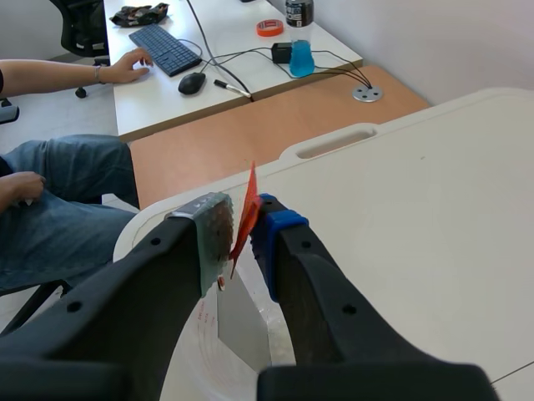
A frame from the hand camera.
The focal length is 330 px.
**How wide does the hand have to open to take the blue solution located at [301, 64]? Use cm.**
I'd put it at 5.6 cm.

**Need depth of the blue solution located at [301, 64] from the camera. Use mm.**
879 mm.

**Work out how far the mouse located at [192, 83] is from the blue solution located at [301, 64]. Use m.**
Roughly 0.304 m.

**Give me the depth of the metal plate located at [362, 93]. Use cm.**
Roughly 81.9 cm.

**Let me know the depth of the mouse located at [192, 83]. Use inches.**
Somewhere near 35.4 in.

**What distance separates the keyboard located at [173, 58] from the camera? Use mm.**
Close to 1030 mm.

